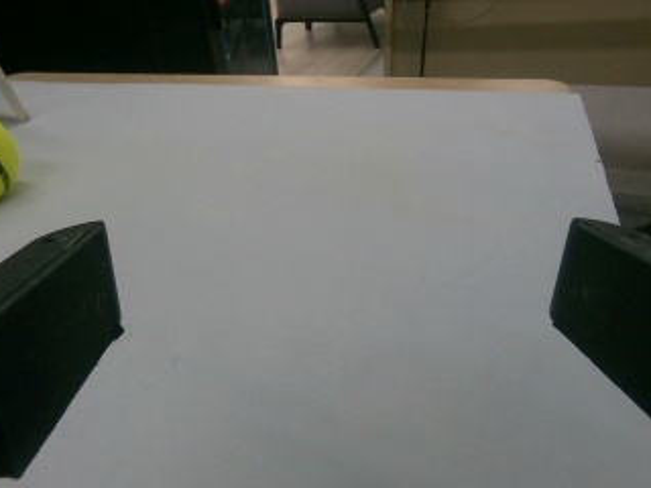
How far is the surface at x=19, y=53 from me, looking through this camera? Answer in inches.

roughly 46.3 inches

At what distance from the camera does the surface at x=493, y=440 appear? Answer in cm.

roughly 14.4 centimeters

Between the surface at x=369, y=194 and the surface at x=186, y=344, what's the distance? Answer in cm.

roughly 14.0 centimeters

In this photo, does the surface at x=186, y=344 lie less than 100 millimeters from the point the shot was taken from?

nope

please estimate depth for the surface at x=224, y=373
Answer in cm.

roughly 17.3 centimeters

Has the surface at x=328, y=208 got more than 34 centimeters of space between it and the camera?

nope

